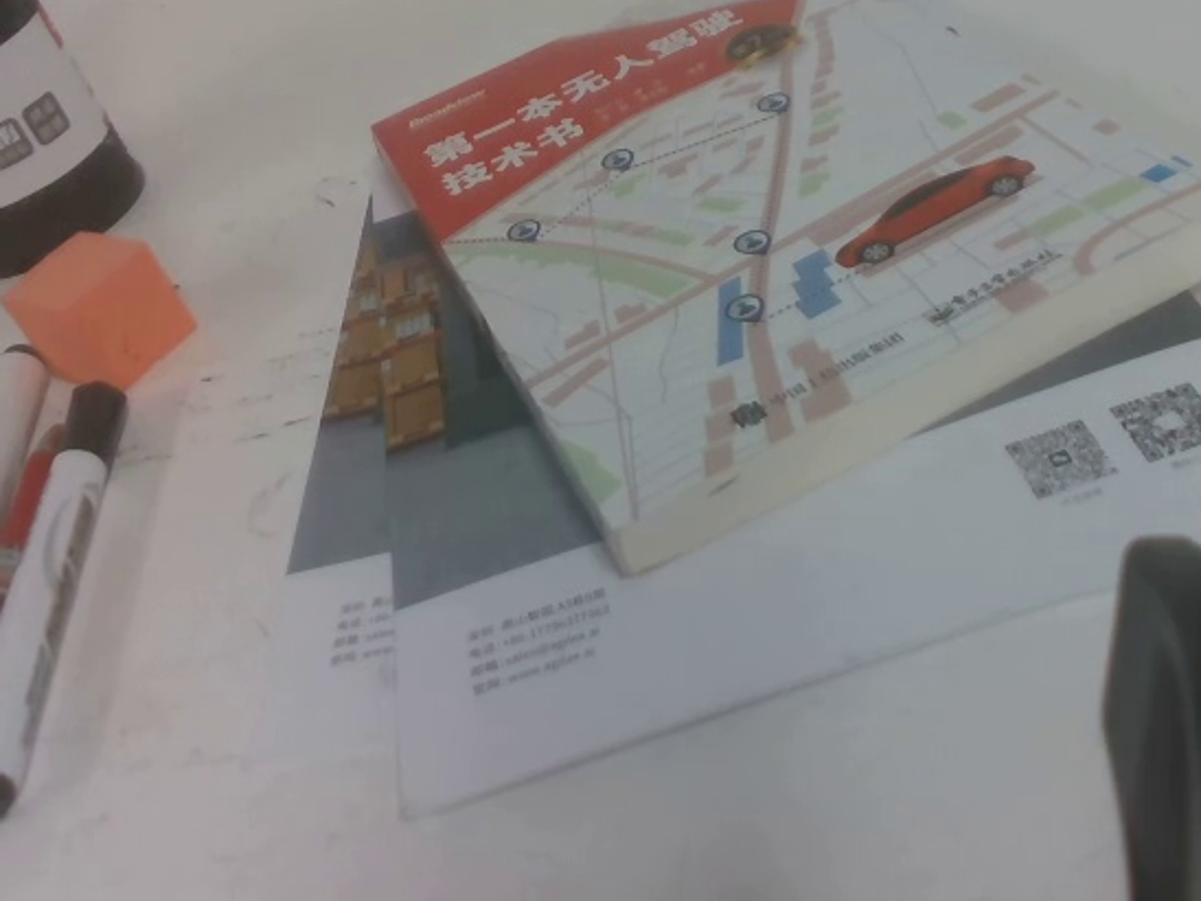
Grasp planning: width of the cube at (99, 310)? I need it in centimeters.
around 4.6 centimeters
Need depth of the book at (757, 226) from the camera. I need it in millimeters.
around 393 millimeters
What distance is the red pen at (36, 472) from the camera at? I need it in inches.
around 15.7 inches
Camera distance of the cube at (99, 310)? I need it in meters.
around 0.425 meters
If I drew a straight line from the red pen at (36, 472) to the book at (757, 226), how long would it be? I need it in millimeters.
around 227 millimeters
